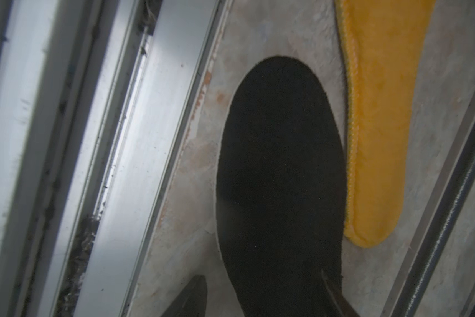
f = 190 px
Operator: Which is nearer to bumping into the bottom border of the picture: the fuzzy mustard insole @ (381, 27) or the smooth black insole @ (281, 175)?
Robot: the smooth black insole
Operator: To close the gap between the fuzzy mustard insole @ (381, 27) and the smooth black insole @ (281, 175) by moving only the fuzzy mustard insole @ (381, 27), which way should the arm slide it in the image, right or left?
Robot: left
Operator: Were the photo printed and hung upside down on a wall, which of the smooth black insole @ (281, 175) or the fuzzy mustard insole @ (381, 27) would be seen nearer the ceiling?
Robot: the smooth black insole
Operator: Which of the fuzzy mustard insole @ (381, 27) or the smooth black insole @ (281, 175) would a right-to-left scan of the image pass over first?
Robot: the fuzzy mustard insole
